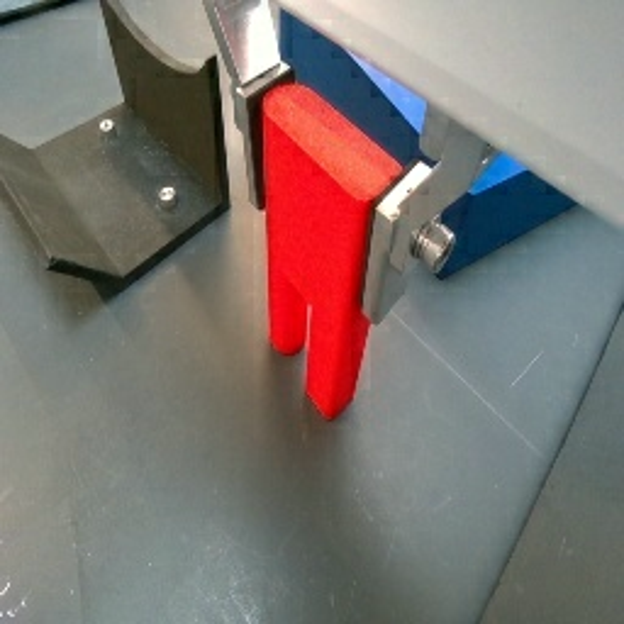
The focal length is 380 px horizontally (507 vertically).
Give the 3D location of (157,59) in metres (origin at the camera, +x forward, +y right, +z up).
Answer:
(0.223, -0.087, 0.112)

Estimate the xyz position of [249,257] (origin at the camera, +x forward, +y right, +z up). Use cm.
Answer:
(23.0, -3.3, 2.5)

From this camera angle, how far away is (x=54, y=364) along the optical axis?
0.190 m

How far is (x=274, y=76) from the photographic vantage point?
0.419 feet

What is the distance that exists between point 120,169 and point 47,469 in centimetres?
15.0

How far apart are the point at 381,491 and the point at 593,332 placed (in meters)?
0.151

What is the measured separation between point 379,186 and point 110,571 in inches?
5.85

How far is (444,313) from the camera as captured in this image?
219 millimetres

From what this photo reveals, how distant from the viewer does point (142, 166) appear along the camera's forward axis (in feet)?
0.831

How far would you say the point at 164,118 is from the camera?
248 millimetres

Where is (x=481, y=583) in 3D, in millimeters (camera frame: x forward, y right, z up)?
(154, 72, -84)

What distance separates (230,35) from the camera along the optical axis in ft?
0.390

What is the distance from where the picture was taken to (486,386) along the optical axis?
0.649 ft

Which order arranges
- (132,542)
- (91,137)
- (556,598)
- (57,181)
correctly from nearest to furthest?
(556,598)
(132,542)
(57,181)
(91,137)

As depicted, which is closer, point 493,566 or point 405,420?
point 493,566

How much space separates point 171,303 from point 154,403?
0.046m

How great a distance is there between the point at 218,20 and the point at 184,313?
0.121m

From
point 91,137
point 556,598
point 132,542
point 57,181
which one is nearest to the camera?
point 556,598

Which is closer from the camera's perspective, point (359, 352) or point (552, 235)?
point (359, 352)

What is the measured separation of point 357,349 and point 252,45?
9.1 cm

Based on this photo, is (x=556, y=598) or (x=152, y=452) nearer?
(x=556, y=598)

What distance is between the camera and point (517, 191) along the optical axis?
214 mm

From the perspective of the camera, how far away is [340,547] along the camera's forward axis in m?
0.158
